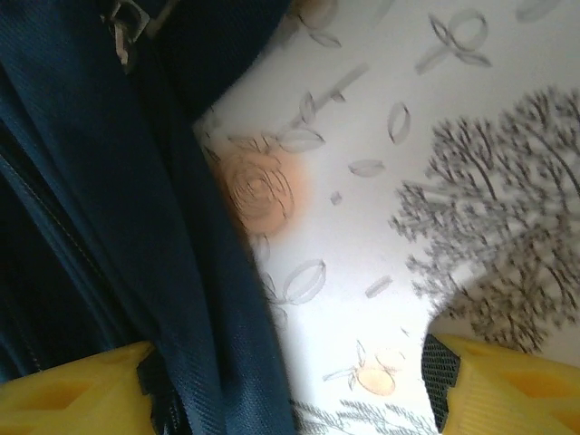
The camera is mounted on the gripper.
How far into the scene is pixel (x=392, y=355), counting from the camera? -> About 9.9 centimetres
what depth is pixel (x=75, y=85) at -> About 8.0 centimetres
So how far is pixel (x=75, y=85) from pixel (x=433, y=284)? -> About 9.6 centimetres
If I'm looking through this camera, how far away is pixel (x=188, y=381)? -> About 9.5 centimetres
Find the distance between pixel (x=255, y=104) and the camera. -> About 8.9 centimetres
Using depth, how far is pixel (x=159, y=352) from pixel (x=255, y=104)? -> About 6.6 centimetres
